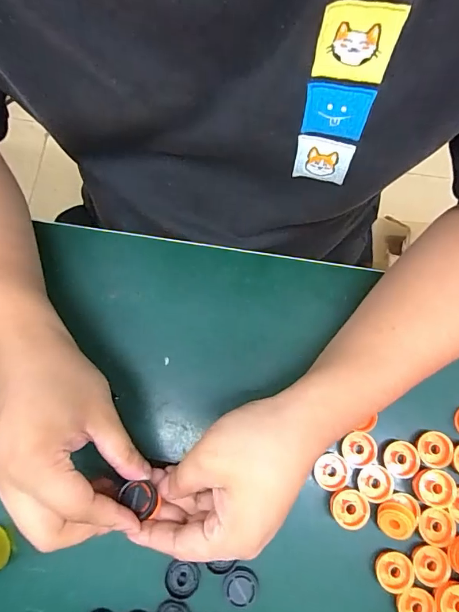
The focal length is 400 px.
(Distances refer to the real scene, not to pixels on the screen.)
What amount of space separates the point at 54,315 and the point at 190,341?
107 millimetres

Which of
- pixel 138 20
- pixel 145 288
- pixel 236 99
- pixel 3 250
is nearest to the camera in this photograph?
pixel 138 20

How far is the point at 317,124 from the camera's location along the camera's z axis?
243 mm

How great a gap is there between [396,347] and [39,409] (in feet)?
0.711

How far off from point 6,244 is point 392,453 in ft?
1.071

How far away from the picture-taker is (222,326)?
13.20 inches

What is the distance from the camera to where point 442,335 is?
0.847 ft

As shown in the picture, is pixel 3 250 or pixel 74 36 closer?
pixel 74 36

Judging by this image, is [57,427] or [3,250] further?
[3,250]

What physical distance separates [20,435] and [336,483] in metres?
0.217

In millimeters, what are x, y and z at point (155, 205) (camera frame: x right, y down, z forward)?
(-64, -87, 353)

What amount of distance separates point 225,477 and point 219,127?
218 mm

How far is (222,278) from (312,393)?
0.145 m

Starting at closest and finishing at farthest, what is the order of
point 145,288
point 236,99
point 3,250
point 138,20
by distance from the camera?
point 138,20, point 236,99, point 3,250, point 145,288

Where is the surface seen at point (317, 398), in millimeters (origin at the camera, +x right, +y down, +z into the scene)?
(52, 55, 233)

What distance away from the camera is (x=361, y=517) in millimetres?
277

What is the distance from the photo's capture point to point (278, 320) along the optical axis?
33.3 cm

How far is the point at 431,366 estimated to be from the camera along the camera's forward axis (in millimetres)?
256

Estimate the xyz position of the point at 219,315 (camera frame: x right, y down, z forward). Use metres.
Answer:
(-0.008, 0.009, 0.338)

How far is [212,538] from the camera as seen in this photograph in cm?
22.1

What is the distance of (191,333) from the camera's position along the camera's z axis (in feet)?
1.094

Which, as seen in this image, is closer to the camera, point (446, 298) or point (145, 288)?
point (446, 298)

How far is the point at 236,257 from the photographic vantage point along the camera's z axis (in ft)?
1.145
